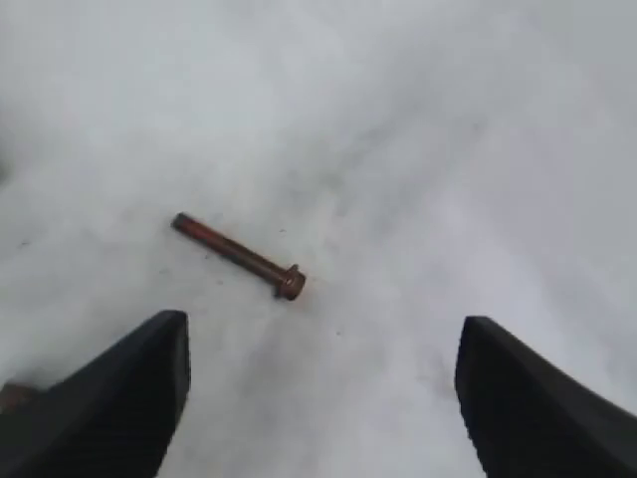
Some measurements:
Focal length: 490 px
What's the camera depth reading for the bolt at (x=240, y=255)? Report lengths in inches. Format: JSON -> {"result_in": 9.9}
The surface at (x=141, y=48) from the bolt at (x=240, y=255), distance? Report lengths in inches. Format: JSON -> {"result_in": 5.0}
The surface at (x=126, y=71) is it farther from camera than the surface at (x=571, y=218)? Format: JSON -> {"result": false}
